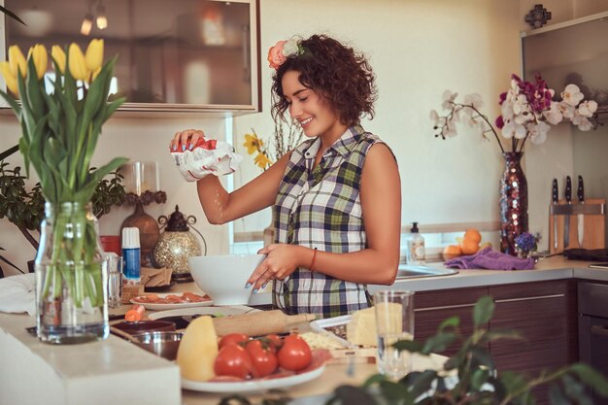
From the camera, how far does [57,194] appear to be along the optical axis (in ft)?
4.81

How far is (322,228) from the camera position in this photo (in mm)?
2328

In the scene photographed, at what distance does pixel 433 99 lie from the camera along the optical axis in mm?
4312

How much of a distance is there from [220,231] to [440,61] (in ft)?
4.65

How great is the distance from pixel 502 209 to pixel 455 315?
3.17 ft

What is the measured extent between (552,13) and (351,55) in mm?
2465

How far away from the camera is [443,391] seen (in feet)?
3.65

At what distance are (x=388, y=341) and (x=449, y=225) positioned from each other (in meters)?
2.97

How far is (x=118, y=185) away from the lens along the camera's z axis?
3391 millimetres

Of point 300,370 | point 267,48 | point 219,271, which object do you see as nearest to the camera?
point 300,370

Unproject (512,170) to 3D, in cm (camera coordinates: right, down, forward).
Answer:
(100, -15, 418)

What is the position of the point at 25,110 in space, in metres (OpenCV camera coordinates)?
(-0.47, -0.15, 1.46)

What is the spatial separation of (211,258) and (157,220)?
5.14 ft

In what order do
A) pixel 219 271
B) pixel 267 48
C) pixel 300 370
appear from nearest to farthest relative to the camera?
pixel 300 370 < pixel 219 271 < pixel 267 48

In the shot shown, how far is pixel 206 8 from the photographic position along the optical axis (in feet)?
11.3

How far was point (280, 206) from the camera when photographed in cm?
248

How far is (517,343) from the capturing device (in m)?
3.55

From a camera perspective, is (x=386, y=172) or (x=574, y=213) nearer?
(x=386, y=172)

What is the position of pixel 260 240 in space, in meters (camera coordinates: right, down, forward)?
(-0.19, 0.17, 3.92)

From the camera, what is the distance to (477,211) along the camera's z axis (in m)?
4.43

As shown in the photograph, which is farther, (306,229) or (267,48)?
(267,48)

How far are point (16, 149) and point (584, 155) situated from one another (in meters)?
3.03
